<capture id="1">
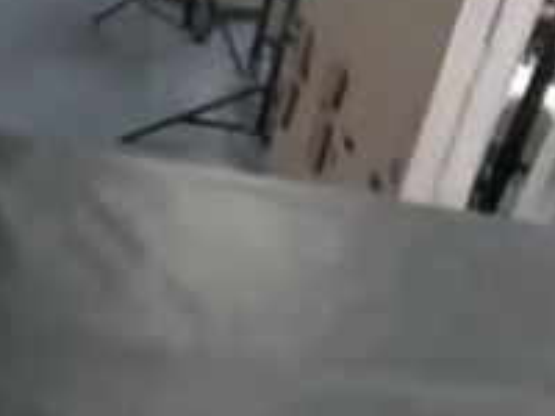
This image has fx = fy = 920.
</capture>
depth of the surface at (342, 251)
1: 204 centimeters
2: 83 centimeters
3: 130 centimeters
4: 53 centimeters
4
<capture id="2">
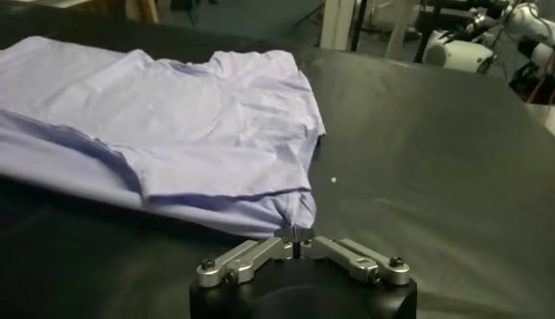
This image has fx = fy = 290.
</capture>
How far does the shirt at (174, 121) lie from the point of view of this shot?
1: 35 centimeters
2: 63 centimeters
1
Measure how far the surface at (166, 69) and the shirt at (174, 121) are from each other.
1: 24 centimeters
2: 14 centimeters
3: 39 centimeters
2
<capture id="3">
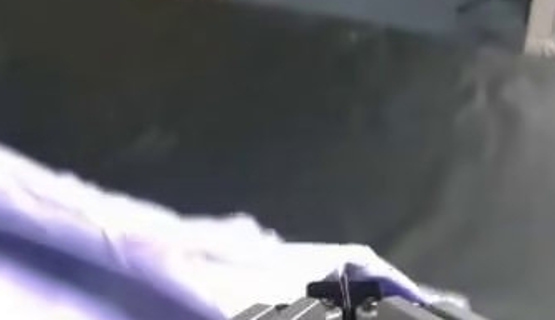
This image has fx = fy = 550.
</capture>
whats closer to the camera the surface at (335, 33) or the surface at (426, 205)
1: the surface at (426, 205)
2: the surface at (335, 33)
1
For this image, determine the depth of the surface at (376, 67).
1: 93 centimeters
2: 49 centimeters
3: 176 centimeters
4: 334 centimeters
2
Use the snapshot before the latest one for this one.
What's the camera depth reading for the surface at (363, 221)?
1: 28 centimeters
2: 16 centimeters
1
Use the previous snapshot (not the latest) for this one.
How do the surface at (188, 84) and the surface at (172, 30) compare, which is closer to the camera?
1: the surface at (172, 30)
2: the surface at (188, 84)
2
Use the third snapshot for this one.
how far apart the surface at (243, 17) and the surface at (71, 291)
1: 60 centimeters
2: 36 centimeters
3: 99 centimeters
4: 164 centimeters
2
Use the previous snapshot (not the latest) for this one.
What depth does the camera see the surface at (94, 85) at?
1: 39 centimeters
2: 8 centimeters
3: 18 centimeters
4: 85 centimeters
1
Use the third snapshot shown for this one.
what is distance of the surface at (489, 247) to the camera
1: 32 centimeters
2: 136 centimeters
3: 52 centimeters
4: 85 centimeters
1
